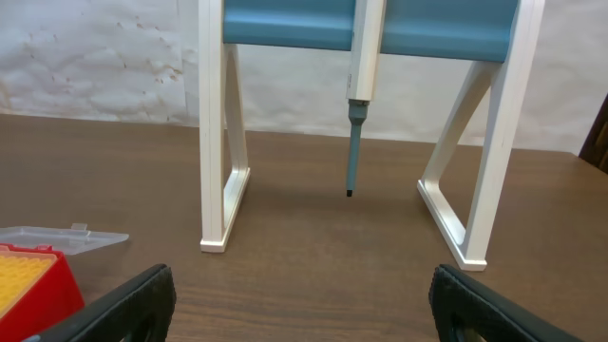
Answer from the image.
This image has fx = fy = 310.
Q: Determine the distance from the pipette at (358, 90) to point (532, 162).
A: 19.0 inches.
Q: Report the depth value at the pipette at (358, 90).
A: 11.0 inches.
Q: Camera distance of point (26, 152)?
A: 19.5 inches.
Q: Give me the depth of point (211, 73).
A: 10.8 inches.
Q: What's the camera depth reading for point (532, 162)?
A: 22.6 inches.
